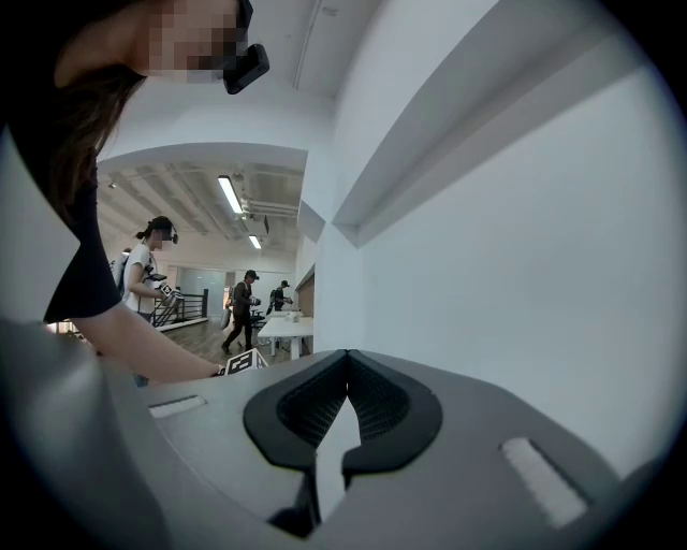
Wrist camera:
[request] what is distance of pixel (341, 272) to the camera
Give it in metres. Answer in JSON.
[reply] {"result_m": 0.84}
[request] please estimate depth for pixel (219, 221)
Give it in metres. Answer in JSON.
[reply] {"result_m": 3.70}
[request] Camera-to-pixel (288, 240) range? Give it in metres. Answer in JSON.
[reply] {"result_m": 4.86}
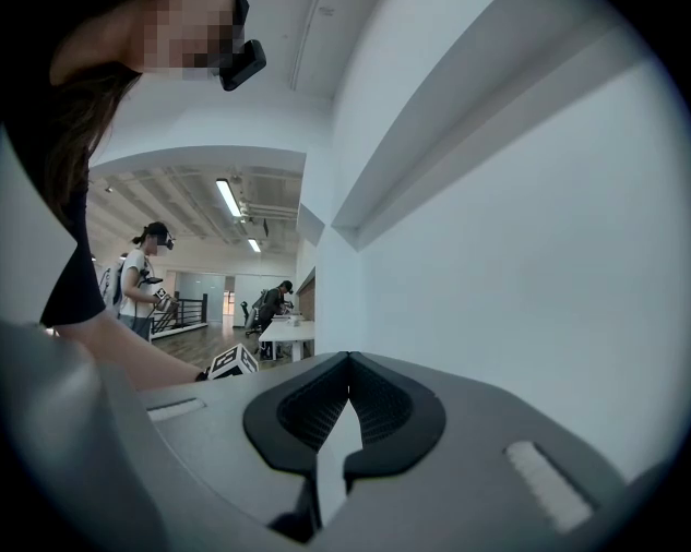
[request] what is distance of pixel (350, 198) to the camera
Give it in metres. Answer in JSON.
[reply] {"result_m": 0.63}
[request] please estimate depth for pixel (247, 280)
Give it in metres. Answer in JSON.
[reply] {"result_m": 4.85}
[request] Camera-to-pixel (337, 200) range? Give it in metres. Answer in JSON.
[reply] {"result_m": 0.76}
